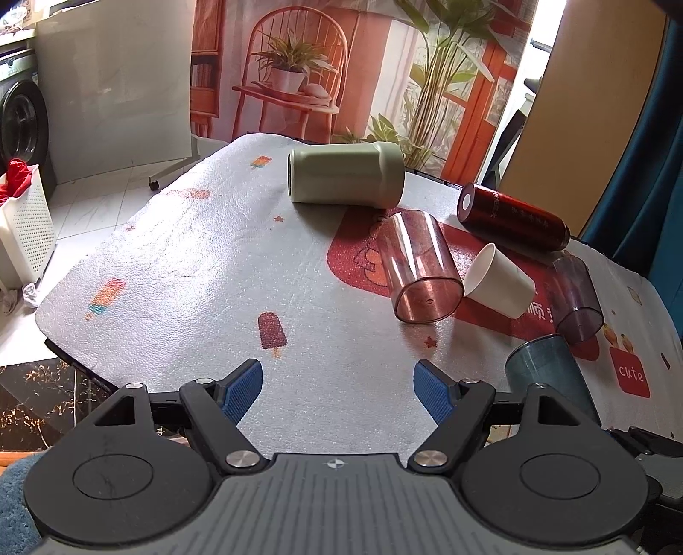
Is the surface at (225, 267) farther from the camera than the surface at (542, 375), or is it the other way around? surface at (225, 267)
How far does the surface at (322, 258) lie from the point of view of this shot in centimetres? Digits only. 33.2
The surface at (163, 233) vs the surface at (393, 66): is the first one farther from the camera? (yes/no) no
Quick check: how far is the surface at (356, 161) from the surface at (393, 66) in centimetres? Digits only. 67.4
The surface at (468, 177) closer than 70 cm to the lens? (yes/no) no
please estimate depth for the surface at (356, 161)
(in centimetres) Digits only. 35.7
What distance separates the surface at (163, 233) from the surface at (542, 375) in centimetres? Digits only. 38.5
